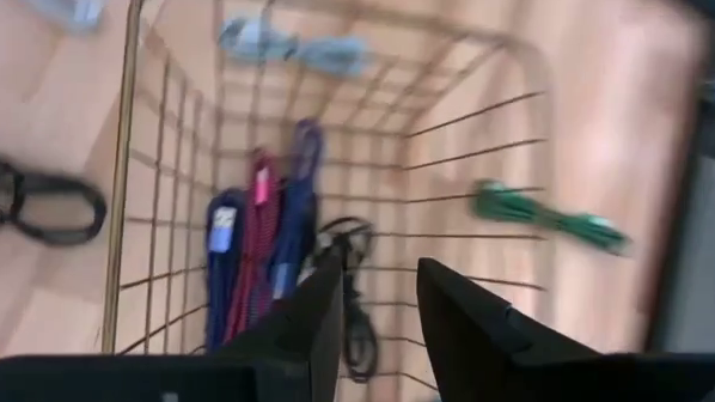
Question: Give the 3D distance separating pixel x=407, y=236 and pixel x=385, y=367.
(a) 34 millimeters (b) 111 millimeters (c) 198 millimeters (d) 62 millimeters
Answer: b

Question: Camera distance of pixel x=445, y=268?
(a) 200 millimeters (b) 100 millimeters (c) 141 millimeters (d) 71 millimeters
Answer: b

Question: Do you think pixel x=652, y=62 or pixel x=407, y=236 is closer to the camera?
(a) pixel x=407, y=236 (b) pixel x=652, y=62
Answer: a

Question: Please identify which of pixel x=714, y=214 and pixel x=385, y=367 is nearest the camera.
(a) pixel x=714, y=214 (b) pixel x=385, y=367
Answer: b

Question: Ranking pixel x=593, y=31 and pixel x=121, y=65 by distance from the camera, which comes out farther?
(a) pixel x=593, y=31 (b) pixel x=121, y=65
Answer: a

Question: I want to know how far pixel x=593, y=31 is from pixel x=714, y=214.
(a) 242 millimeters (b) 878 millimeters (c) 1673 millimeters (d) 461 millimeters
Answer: a

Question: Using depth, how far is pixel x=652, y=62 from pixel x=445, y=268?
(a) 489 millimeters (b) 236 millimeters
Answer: a

